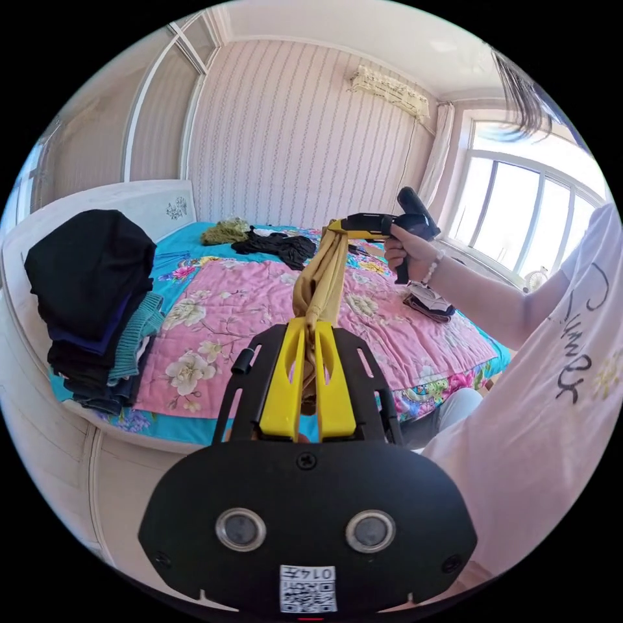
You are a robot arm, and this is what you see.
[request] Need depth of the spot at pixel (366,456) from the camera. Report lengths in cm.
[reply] 4.7 cm
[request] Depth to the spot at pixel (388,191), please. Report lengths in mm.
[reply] 2029 mm
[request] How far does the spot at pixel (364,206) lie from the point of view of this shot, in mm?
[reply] 2127 mm
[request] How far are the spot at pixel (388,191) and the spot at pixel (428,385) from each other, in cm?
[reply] 252.2 cm
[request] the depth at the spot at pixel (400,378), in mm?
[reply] 558 mm
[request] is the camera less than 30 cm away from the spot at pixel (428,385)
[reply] Nope
